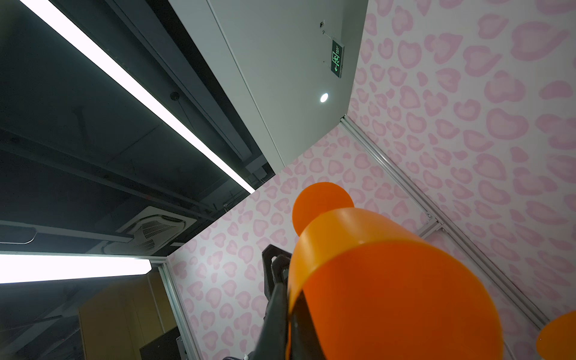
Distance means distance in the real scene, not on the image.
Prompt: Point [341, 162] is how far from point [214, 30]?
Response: The distance is about 127.0 centimetres.

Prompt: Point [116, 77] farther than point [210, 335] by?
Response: Point [116, 77] is 45.6 centimetres farther back.

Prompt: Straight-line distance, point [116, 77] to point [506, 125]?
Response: Straight line: 178.9 centimetres.

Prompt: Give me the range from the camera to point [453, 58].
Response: It's 44.3 centimetres away.

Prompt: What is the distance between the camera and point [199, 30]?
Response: The depth is 135.2 centimetres.

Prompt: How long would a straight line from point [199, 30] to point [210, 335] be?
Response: roughly 163.8 centimetres

